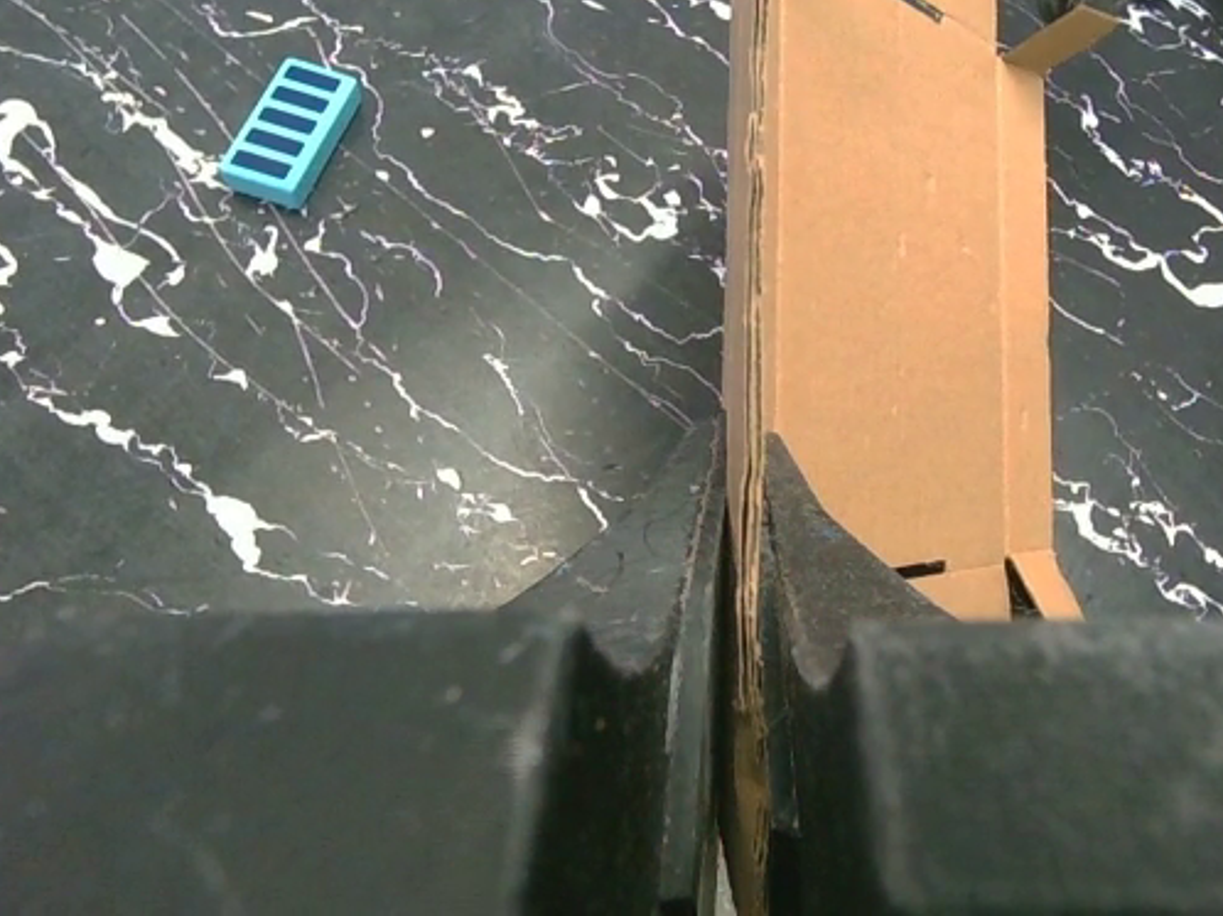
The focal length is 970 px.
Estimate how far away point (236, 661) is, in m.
0.03
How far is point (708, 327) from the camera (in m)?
0.38
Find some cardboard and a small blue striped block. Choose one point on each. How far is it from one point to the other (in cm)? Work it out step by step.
Cardboard: at (885, 214), depth: about 31.6 cm
Small blue striped block: at (286, 143), depth: about 36.4 cm
Gap in the image plane: about 22.3 cm
Depth gap = 36.4 - 31.6 = 4.8 cm
Straight-line distance = sqrt(gap in the image plane^2 + depth gap^2) = sqrt(22.3^2 + 4.8^2) = 22.8 cm
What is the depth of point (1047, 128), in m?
0.47
